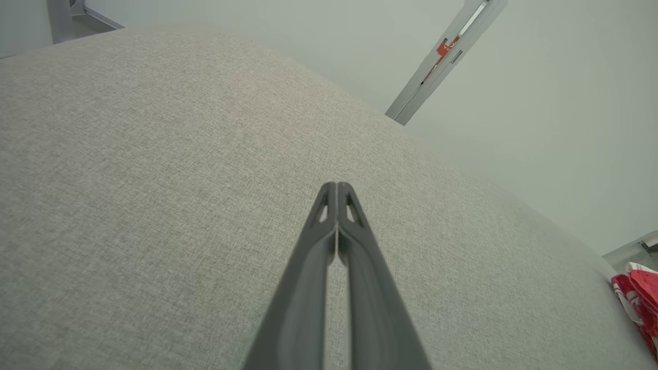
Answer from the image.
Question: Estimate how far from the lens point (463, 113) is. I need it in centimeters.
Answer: 71 centimeters

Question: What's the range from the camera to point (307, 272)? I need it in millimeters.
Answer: 65 millimeters

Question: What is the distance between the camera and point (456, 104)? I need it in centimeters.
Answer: 70 centimeters

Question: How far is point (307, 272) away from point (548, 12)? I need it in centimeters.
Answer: 80 centimeters

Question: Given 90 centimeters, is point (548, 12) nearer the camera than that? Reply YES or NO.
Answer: YES

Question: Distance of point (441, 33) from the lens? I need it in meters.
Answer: 0.61 meters

